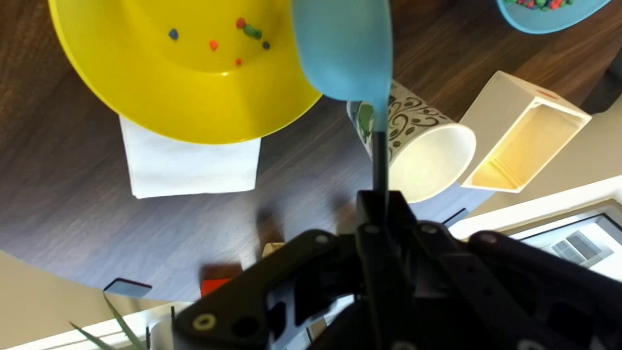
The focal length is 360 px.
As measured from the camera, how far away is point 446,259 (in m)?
0.101

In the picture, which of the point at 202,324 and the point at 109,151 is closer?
the point at 202,324

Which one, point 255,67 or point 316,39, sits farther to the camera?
point 255,67

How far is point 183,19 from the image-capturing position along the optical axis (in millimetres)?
266

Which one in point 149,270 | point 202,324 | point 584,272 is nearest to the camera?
point 202,324

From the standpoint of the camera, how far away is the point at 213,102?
0.291m

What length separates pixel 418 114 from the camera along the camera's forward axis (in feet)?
0.978

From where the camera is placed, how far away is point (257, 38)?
0.960 ft

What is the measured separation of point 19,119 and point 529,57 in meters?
0.520

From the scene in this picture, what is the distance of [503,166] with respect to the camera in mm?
535

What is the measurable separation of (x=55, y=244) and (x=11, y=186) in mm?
89

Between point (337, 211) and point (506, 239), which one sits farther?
point (337, 211)

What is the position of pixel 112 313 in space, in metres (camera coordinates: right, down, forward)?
(-0.427, 0.290, 0.756)

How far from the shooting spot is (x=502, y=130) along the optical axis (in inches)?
16.20

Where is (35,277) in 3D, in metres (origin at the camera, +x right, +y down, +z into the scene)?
(-0.636, 0.231, 0.815)

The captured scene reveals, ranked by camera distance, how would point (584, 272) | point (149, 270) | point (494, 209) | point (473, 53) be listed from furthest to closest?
point (494, 209), point (149, 270), point (473, 53), point (584, 272)

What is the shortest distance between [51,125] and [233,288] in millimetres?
287

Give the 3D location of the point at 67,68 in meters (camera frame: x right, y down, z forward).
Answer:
(-0.185, -0.081, 0.269)

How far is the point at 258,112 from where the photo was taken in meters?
0.294

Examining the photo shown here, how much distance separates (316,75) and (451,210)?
529 millimetres

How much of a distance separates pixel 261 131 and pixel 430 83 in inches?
8.56

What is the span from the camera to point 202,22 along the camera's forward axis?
0.892 ft

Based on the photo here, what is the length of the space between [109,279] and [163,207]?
0.464 ft
